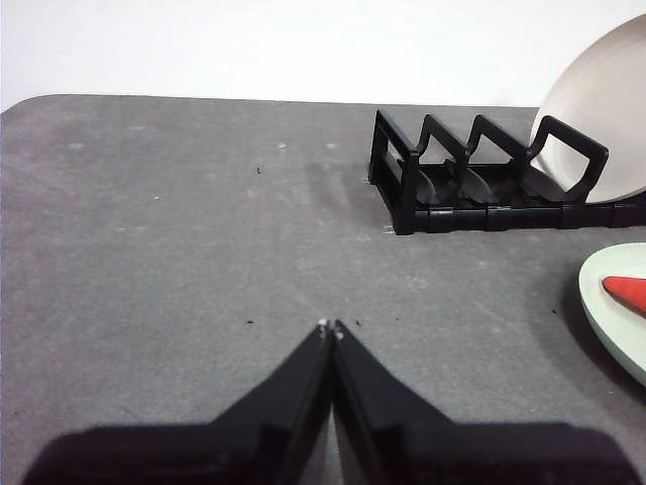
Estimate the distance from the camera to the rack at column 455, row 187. 18.3 inches
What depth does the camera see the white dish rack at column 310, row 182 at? not in view
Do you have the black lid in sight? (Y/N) N
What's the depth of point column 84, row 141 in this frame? 21.7 inches
